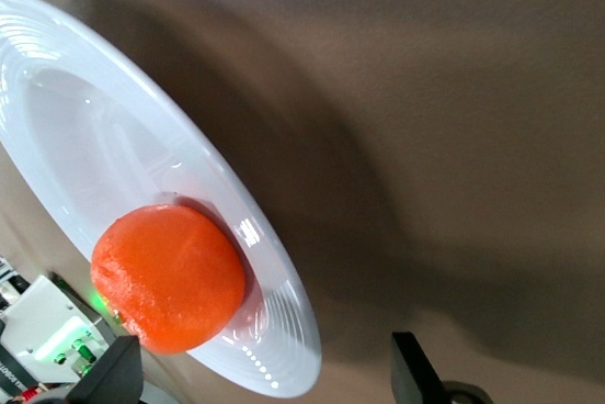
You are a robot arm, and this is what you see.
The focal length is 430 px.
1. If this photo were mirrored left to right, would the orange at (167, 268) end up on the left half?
no
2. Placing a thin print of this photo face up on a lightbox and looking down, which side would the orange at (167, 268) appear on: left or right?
left
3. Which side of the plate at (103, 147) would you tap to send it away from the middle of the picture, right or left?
right
